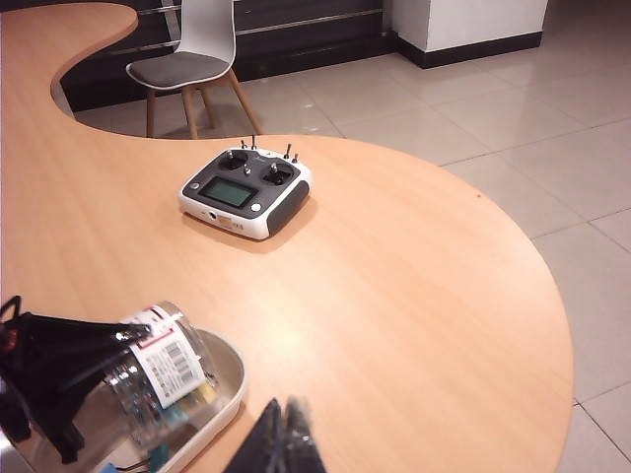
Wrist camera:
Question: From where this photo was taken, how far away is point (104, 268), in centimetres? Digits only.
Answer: 61.2

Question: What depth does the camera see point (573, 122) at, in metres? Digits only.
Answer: 2.502

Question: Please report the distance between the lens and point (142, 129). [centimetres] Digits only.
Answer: 264.4

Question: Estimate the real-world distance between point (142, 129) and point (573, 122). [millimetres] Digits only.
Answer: 2453

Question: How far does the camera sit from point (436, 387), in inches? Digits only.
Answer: 17.7

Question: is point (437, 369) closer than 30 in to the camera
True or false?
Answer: true

